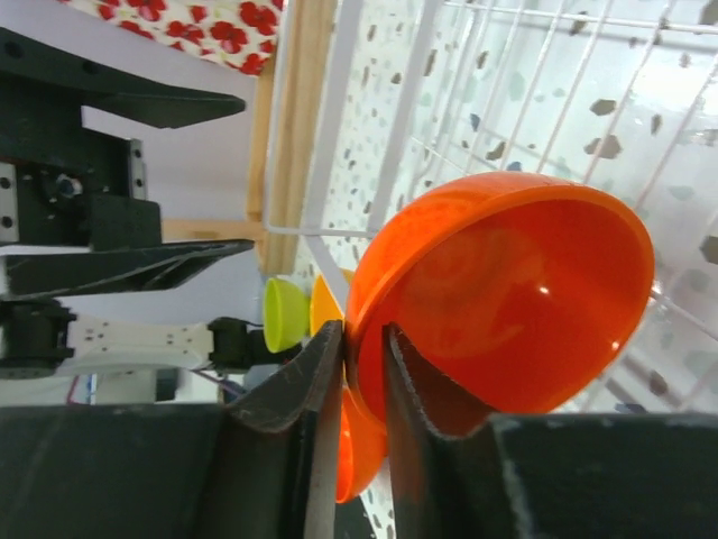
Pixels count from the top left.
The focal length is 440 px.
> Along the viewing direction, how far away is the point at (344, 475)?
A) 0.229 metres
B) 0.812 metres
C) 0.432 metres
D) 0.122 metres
C
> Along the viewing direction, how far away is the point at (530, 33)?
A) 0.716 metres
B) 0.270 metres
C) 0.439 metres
B
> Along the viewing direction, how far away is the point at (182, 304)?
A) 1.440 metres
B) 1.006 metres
B
